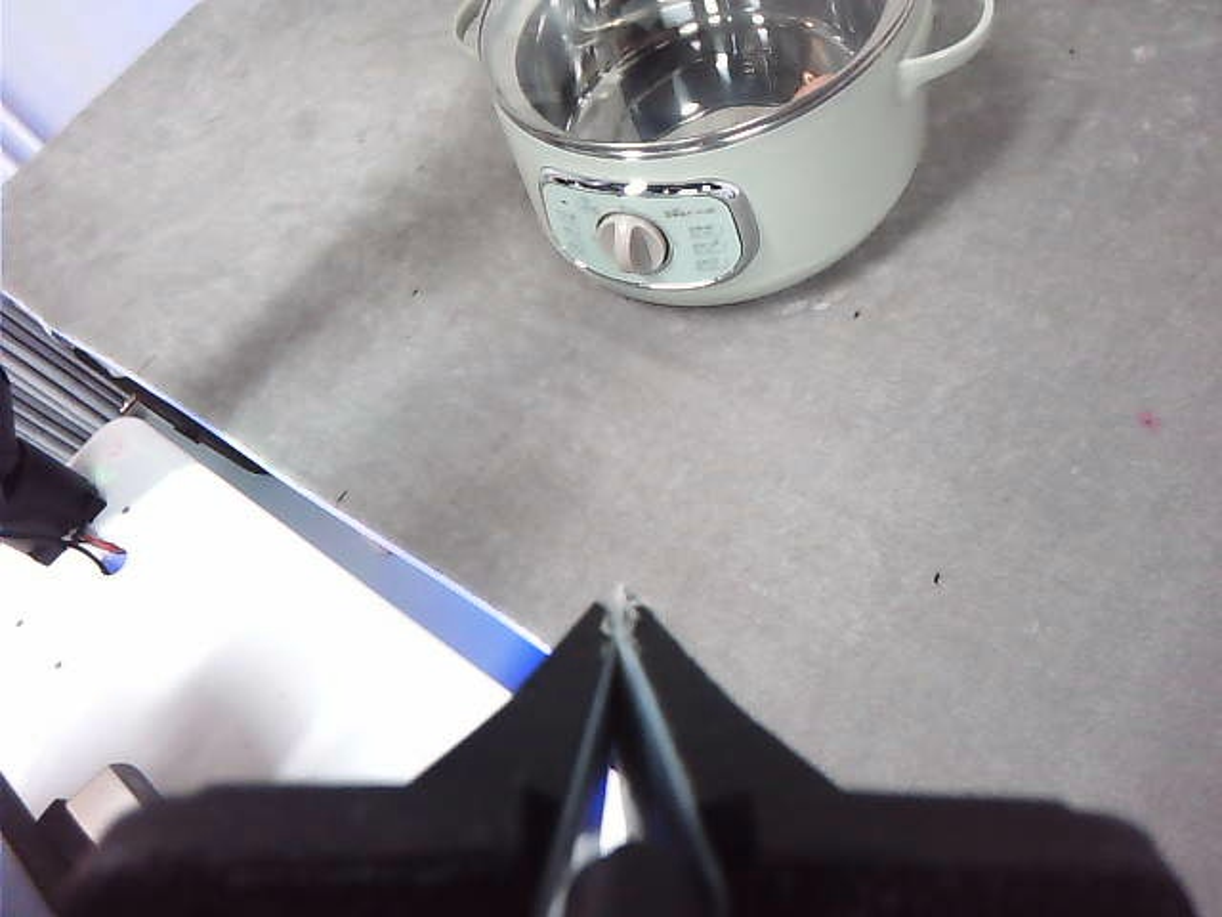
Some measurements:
Input: Longest visible extent of the knob (centimetres)?
Output: Based on the photo, the length of the knob is estimated at 3.8 cm.
Input: From this photo, how wide is the knob (centimetres)?
Output: The true width of the knob is 2.7 cm.
Input: How do the pot and the lid compare, which is closer to the camera?
Output: Between the pot and the lid, the one more in the foreground is the pot.
Input: i need the depth for the knob
Answer in centimetres.
Output: The knob is at a depth of 44.6 cm.
Input: Determine the distance from the lid at (613,77) to the knob at (638,247). Answer in centimetres.
Output: The distance from the lid at (613,77) to the knob at (638,247) is 15.1 cm.
